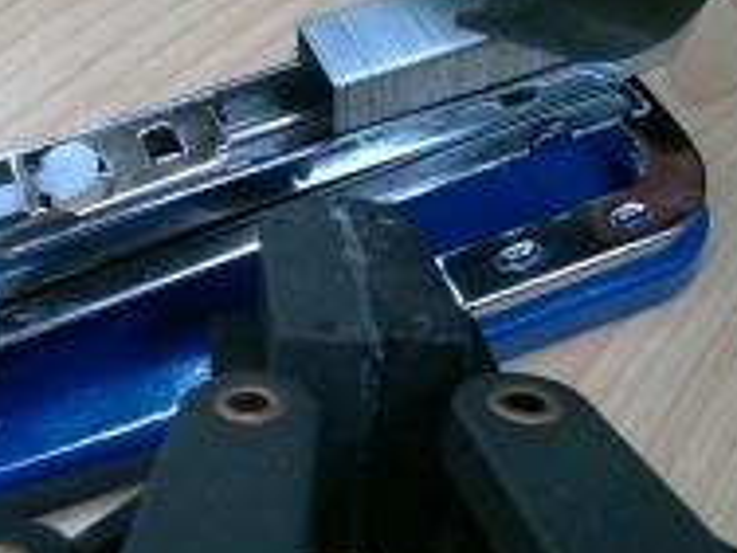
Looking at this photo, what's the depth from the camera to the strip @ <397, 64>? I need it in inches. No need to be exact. I'd say 4 inches.
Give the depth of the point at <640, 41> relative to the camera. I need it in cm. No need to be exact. Close to 10 centimeters.
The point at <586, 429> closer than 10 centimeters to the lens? Yes
